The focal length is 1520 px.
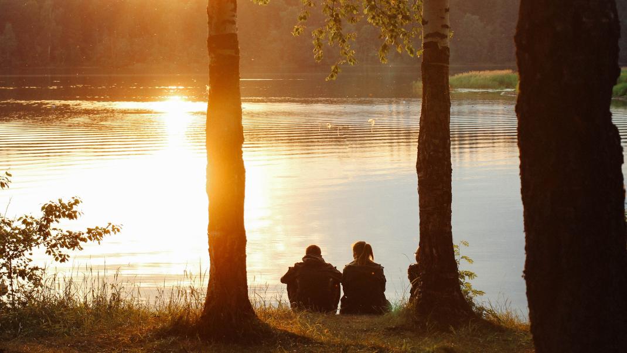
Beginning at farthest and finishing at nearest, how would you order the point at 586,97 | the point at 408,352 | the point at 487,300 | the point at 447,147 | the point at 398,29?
the point at 487,300 → the point at 398,29 → the point at 447,147 → the point at 408,352 → the point at 586,97

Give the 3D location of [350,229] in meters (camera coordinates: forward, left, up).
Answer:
(35.59, -0.87, -1.24)

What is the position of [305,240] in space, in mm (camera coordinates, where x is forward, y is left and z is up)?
(33406, 186, -1407)

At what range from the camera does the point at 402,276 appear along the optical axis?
28.0 metres

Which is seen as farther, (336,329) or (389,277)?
(389,277)

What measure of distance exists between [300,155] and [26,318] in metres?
46.3

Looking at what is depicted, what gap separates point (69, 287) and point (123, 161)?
137 feet

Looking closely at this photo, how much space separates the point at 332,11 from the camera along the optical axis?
21.1 m

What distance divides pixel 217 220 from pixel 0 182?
11.8 feet

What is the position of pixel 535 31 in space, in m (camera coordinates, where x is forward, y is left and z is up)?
(8.59, -1.25, 0.82)

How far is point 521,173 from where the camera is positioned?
28.6 feet

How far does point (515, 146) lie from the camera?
2628 inches

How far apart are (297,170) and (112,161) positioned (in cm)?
891

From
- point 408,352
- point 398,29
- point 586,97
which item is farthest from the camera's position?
point 398,29

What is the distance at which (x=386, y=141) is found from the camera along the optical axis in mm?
72125

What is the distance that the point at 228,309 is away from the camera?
48.0 feet

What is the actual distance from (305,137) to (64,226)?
137ft

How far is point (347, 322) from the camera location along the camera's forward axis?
1727cm

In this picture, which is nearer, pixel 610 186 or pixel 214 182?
pixel 610 186

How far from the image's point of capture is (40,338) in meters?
14.5

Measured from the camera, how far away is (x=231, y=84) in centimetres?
1492

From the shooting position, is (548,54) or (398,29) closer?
(548,54)

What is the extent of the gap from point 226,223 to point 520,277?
44.5 feet
